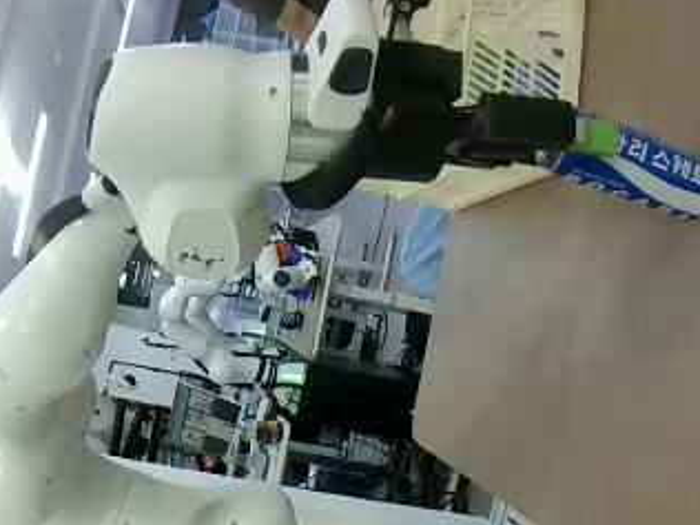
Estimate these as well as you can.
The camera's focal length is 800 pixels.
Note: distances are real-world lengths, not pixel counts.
* **range pixel (25, 85) to pixel (1, 209):** 28 in
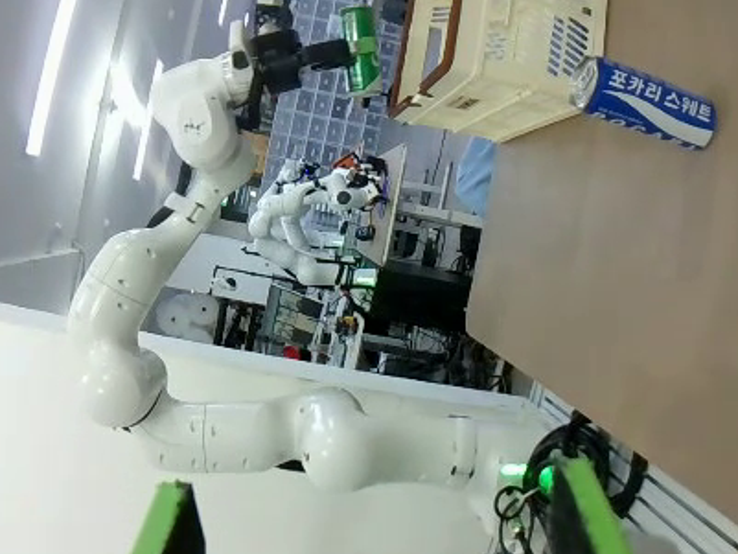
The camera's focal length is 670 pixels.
* **range pixel (343, 433) to pixel (595, 446):** 14 in
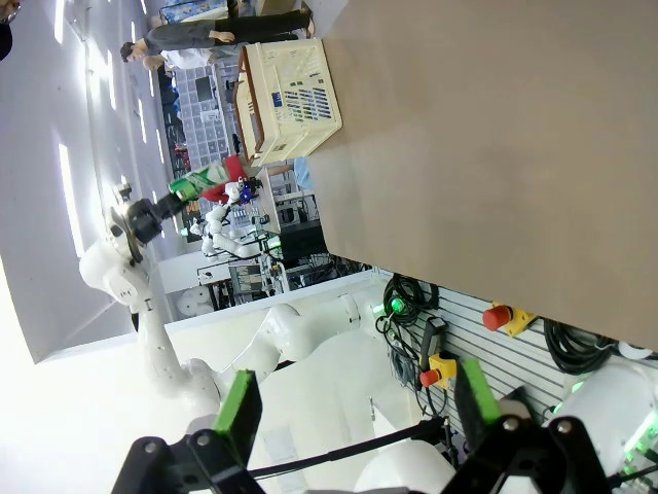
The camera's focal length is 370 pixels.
* **range pixel (173, 301) to pixel (620, 291):** 188 in
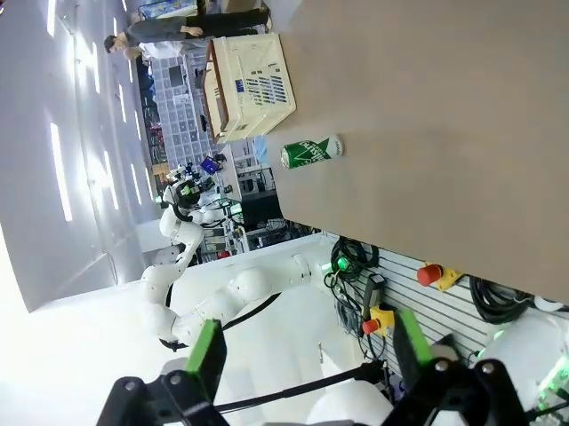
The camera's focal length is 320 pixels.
* **range pixel (524, 282) to pixel (382, 216):** 12 in
